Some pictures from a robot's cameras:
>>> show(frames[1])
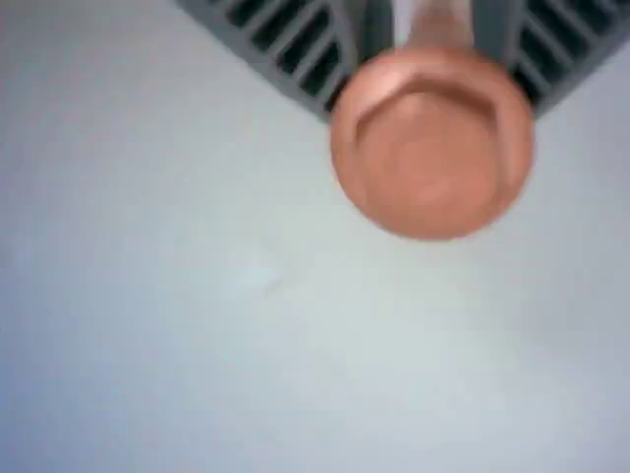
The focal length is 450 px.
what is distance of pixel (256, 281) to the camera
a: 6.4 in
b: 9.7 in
a
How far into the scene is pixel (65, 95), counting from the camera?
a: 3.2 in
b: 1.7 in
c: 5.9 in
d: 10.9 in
c
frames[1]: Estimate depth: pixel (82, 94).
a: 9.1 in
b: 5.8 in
b
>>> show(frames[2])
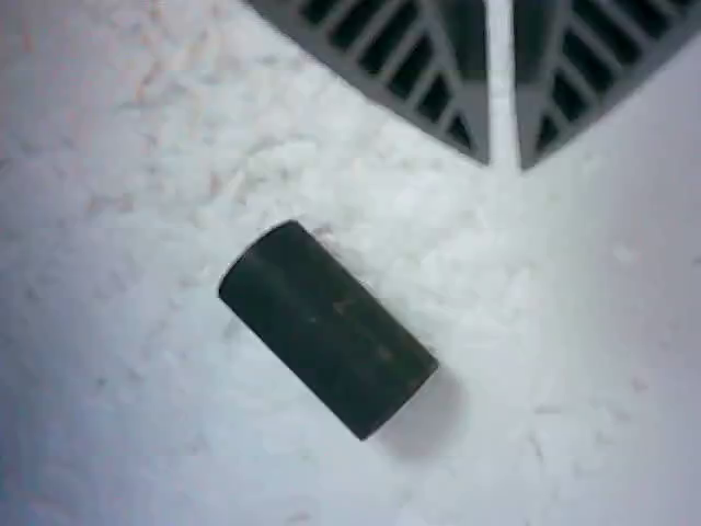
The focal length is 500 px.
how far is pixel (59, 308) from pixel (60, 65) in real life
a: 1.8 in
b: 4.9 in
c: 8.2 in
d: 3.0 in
d
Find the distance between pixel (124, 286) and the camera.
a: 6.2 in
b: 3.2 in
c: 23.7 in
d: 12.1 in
a
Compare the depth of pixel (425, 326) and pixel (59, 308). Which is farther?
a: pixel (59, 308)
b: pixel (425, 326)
b
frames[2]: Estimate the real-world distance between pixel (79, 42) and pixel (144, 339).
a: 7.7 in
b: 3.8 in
b
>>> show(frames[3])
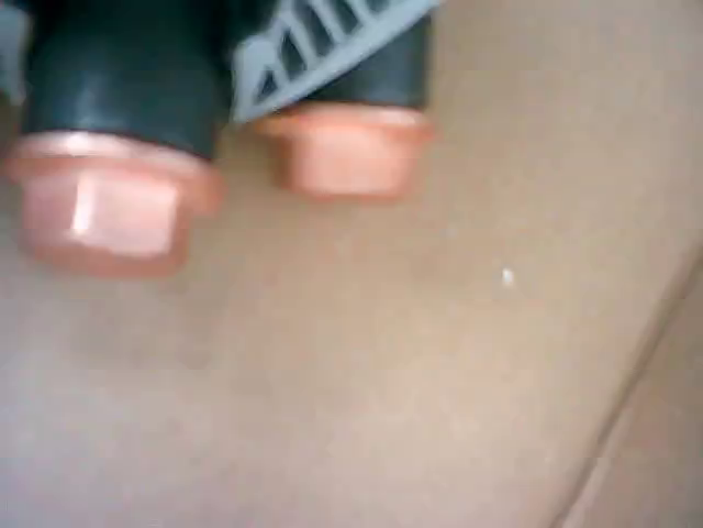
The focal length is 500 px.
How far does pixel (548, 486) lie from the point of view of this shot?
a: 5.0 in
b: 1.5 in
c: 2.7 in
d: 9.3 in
a
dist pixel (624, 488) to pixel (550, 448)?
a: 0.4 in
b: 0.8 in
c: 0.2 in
b
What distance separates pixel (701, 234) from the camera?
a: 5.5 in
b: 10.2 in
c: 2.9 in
a
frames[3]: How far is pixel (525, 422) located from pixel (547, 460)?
0.4 in
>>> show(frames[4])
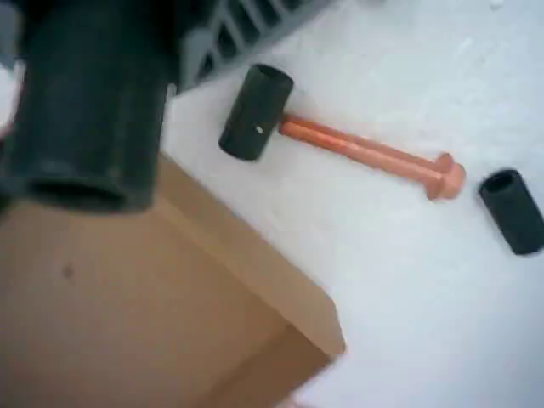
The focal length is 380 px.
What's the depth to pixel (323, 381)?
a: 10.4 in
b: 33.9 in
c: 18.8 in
a
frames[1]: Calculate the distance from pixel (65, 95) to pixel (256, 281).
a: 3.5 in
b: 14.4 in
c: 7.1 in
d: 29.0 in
a
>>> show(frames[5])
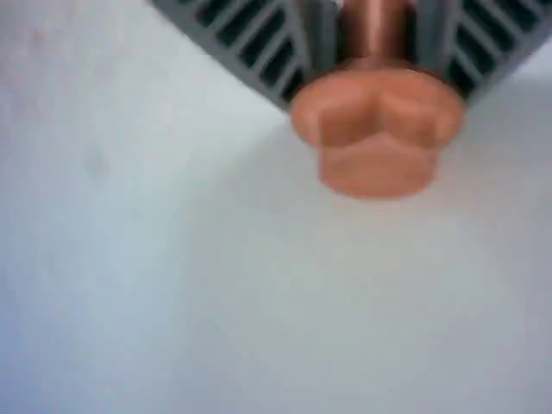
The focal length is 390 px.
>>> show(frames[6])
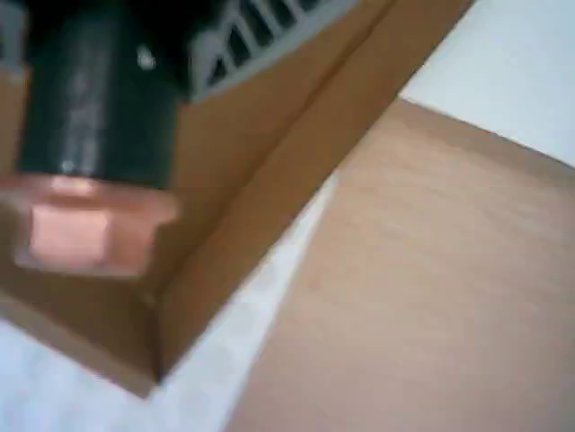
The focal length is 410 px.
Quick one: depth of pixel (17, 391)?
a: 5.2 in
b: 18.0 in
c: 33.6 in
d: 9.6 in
d
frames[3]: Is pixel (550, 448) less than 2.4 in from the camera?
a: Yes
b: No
b
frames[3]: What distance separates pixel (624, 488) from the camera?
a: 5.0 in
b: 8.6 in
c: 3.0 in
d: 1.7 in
a
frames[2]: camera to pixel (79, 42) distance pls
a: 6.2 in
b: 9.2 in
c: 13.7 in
a
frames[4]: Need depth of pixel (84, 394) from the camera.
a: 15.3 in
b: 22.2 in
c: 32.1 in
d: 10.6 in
d
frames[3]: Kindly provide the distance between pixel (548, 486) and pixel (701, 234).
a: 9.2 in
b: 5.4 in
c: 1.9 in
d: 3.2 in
d
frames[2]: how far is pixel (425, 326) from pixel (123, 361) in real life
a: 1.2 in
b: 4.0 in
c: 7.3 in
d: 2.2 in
b
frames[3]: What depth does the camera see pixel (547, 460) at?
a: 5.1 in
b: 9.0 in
a
